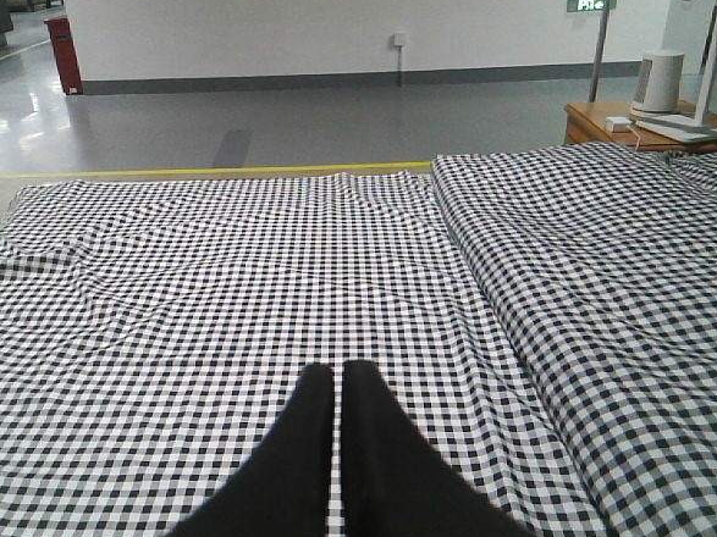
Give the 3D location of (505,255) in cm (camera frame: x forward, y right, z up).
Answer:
(99.3, 23.7, 2.1)

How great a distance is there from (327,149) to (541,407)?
2.695 m

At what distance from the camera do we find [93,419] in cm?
76.4

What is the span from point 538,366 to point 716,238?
0.421 meters

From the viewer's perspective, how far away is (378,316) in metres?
0.959

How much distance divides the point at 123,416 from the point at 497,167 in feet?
3.071

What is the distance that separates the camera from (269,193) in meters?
1.432

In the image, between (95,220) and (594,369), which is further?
(95,220)

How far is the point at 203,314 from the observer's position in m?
0.969

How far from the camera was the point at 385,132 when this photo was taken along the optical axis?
11.659ft

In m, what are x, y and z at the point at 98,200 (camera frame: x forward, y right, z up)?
(1.403, -0.608, 0.159)

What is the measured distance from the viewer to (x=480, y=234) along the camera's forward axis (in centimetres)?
108.7

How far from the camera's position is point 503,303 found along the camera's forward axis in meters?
0.917

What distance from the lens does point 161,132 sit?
3.664m

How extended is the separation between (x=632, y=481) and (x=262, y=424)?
409 mm

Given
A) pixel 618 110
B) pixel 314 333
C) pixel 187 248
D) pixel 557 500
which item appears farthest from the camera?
pixel 618 110

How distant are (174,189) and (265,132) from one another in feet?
7.358

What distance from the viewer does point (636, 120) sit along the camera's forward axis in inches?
72.59

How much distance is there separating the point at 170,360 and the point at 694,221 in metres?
0.872

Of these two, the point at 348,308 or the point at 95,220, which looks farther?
the point at 95,220

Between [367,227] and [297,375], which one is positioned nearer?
[297,375]

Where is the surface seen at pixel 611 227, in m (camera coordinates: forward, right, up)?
(1.063, 0.433, 0.071)

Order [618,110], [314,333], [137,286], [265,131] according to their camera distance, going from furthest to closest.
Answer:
[265,131], [618,110], [137,286], [314,333]
